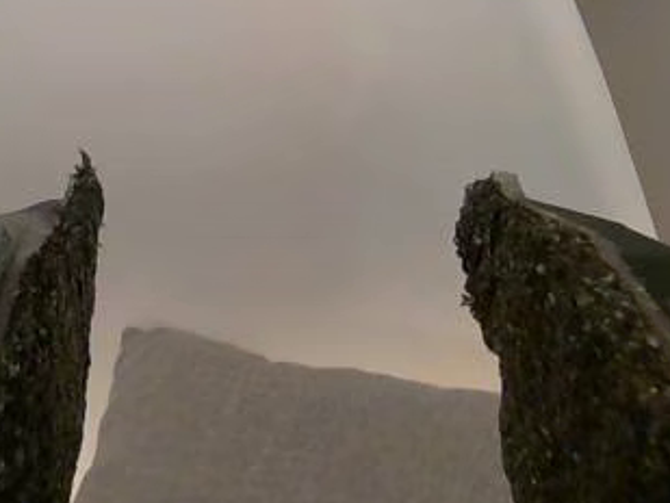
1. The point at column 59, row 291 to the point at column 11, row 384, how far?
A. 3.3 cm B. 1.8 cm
B
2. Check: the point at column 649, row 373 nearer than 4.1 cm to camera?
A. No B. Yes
A
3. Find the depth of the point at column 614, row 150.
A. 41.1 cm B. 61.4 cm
A
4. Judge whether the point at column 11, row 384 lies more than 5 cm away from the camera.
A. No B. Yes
B
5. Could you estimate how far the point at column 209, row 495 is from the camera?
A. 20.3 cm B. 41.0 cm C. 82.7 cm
B
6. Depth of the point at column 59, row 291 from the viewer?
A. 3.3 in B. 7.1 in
A
